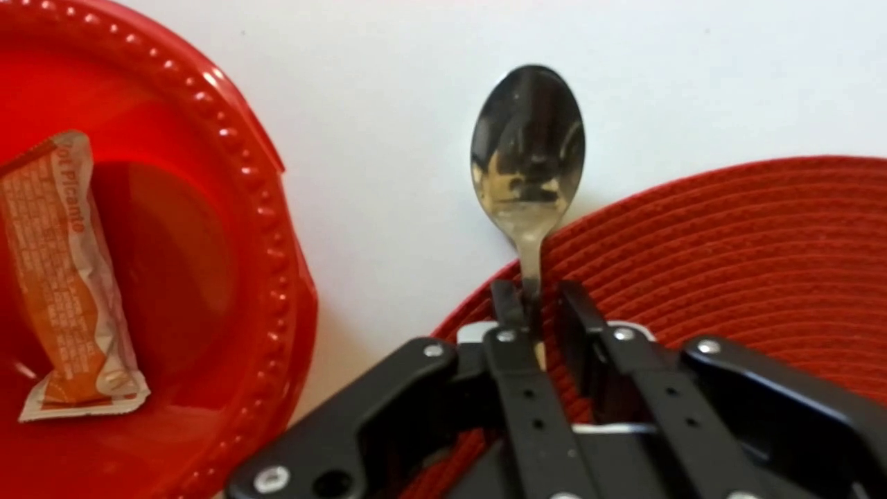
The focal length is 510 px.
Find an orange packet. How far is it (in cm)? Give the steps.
Location: (65, 277)
Opposite edges: (58, 134), (85, 415)
Apparent size = sqrt((85 - 58)**2 + (415 - 134)**2) = 282 px
Real size ~ 8.8 cm
Depth = focal length * real size / apparent size = 510 * 8.8 / 282 = 15.9 cm
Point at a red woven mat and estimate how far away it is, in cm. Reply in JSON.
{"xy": [748, 263], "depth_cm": 17.3}
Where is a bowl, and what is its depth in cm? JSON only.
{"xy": [267, 231], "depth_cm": 12.7}
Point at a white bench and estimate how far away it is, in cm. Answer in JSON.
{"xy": [389, 138], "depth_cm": 17.2}
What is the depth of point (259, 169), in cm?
12.5
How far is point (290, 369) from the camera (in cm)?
13.0
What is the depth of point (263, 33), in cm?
17.0
